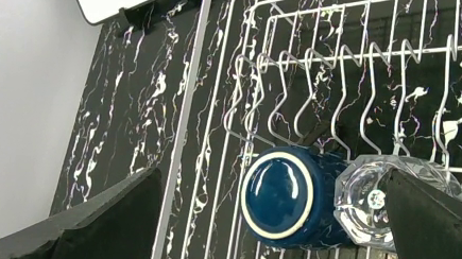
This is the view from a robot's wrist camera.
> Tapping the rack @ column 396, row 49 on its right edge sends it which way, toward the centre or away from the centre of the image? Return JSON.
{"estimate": "toward the centre"}
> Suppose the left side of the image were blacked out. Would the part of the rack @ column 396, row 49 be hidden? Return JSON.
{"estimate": "no"}
